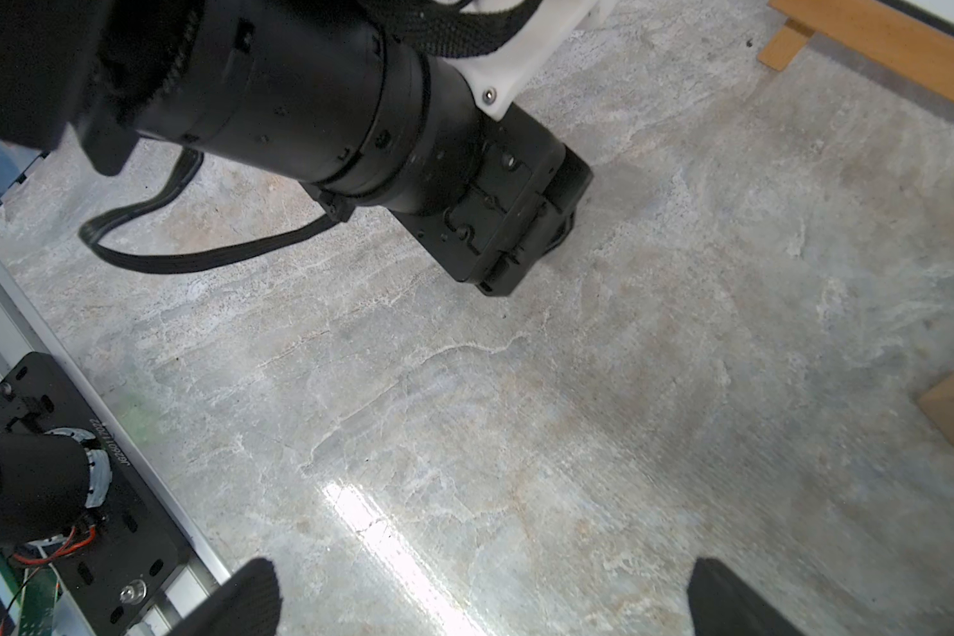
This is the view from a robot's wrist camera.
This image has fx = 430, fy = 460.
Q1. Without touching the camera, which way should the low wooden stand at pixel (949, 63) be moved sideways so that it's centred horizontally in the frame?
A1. left

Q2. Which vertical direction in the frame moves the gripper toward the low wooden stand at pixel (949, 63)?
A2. up

